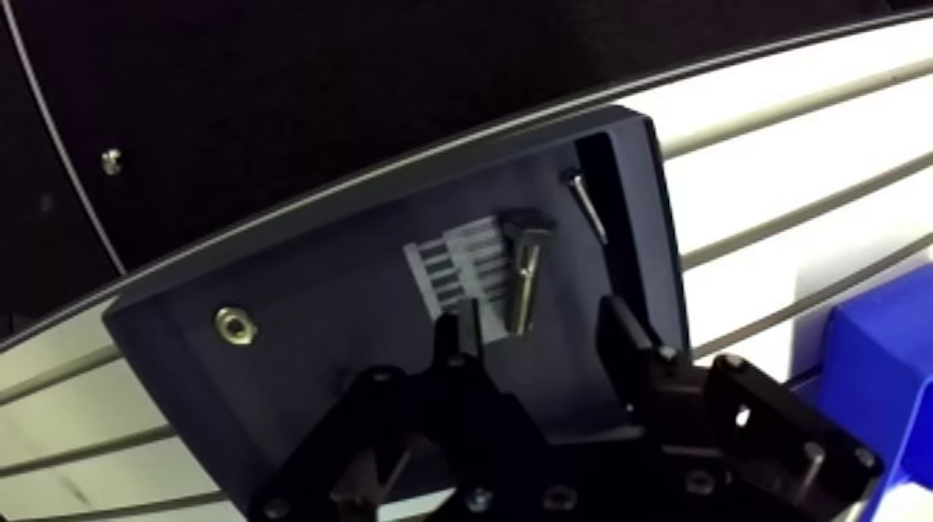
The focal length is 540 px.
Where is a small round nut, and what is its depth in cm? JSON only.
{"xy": [236, 325], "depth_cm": 20.3}
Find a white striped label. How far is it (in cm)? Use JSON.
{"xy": [451, 261], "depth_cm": 19.6}
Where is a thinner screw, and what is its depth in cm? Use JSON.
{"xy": [583, 203], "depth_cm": 18.6}
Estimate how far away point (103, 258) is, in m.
1.180
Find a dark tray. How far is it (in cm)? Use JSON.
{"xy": [349, 299], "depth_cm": 20.1}
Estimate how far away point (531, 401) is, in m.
0.225
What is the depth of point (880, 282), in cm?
21.9
